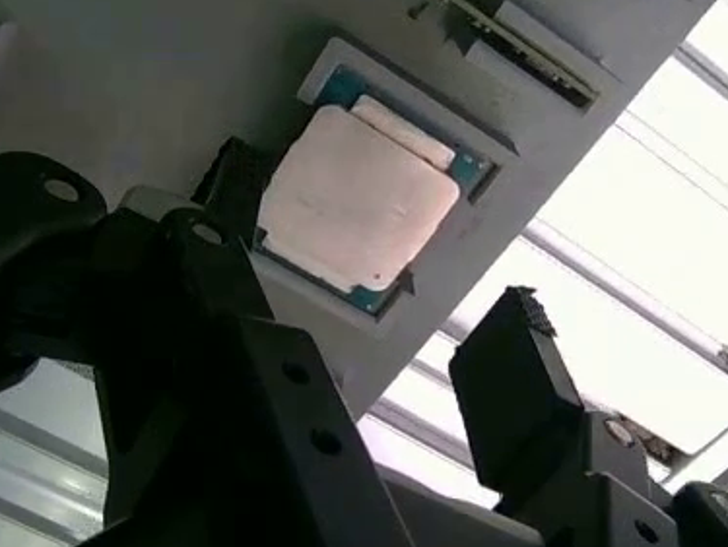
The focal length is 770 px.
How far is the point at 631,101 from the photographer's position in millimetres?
201

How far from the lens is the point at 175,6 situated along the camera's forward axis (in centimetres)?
18.7

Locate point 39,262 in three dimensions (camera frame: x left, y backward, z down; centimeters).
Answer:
(4.3, -10.0, -0.1)

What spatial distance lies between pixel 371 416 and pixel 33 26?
155 mm

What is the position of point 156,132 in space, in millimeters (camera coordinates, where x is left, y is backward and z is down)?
(55, -202, -37)

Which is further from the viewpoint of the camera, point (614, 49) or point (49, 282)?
point (614, 49)

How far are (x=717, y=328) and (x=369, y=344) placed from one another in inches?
4.29

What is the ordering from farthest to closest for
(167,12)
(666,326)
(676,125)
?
(666,326)
(676,125)
(167,12)

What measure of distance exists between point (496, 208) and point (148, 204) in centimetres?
11.6

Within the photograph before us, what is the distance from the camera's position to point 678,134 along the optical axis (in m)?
0.213

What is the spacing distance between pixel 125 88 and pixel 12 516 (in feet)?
0.581

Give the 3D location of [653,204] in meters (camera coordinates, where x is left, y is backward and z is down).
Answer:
(-0.082, -0.223, -0.019)

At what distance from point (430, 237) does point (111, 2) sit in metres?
0.102

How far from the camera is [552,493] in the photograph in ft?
0.358

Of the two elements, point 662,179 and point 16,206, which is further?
point 662,179

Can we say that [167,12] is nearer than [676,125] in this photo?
Yes

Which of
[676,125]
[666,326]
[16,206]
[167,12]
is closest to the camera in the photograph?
[16,206]

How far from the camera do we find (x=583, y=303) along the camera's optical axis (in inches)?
9.38

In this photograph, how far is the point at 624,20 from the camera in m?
0.191

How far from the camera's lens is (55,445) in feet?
0.863

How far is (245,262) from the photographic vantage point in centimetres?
11.0

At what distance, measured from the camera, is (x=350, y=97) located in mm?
187

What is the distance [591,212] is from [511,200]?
1.05 inches
